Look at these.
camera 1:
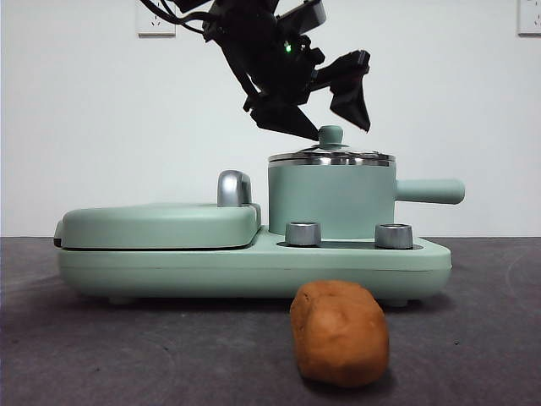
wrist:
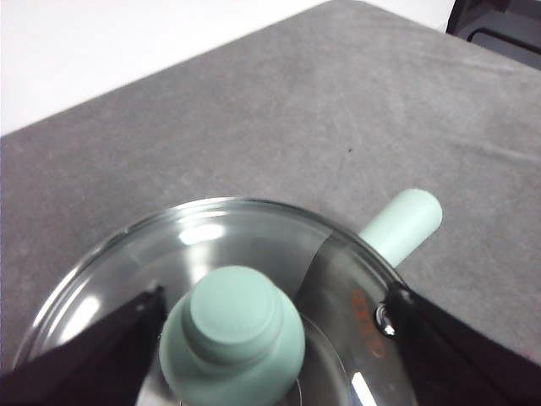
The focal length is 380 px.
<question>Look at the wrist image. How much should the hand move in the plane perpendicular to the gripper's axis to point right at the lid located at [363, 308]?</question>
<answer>0.036 m right / 0.029 m down</answer>
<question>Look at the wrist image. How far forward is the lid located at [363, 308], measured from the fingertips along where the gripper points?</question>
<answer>Around 0.033 m</answer>
